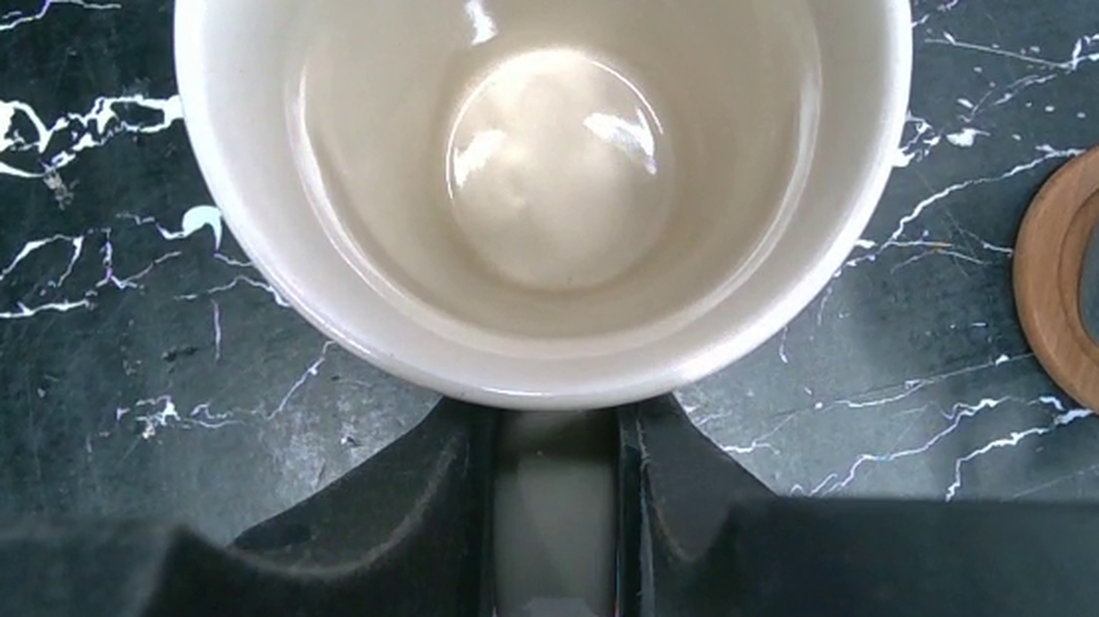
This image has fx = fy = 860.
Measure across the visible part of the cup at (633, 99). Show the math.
Actual size ≈ 8.8 cm
Edge pixels: (183, 99), (905, 99)
Size in pixels = 905 - 183 = 722 px
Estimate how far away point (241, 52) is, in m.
0.110
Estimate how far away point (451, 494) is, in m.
0.087
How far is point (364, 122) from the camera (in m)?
0.134
